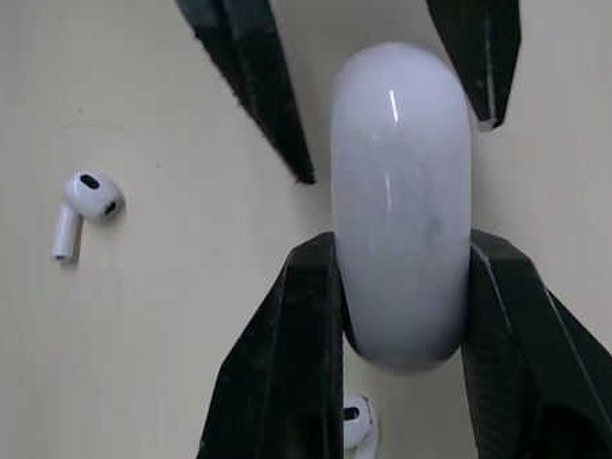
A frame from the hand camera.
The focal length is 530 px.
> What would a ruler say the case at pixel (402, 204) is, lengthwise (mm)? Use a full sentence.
Physically, the case at pixel (402, 204) is about 51 millimeters in length.
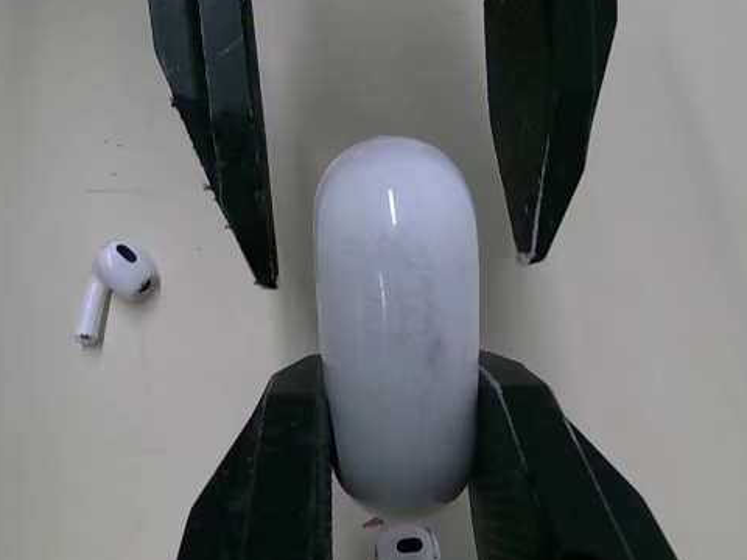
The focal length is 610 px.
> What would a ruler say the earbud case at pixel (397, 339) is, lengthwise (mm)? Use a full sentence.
Physically, the earbud case at pixel (397, 339) is about 52 millimeters in length.
